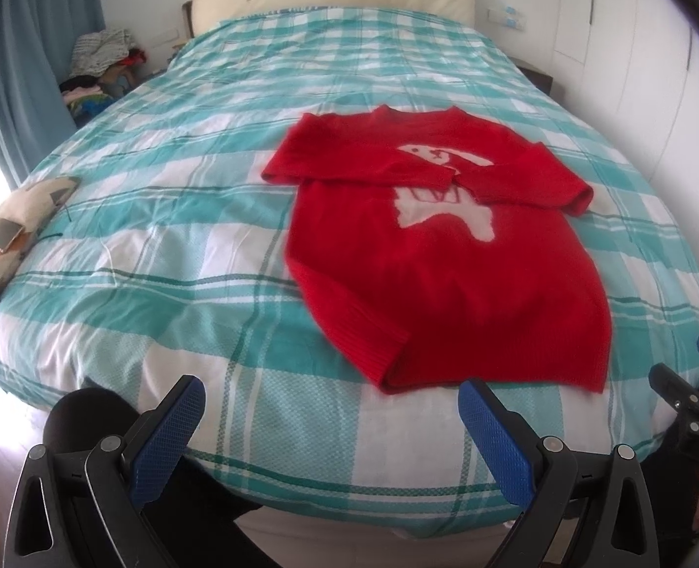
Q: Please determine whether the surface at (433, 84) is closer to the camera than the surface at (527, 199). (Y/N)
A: N
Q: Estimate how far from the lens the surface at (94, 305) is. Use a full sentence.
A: From the lens, the surface at (94, 305) is about 23 centimetres away.
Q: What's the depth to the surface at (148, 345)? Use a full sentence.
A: Judging by eye, the surface at (148, 345) is 21 centimetres from the camera.
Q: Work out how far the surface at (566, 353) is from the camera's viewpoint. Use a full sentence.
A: In this image, the depth of the surface at (566, 353) is roughly 21 centimetres.
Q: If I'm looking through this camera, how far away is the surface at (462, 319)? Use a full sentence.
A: The camera sees the surface at (462, 319) at a depth of 23 centimetres.
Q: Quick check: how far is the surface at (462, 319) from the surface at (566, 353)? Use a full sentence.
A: Going straight from the surface at (462, 319) to the surface at (566, 353) covers 11 centimetres.
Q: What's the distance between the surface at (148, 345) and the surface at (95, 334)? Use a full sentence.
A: The estimated distance from the surface at (95, 334) to the surface at (148, 345) is 7 centimetres.
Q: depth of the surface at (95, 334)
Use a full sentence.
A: In this image, the depth of the surface at (95, 334) is roughly 20 centimetres.
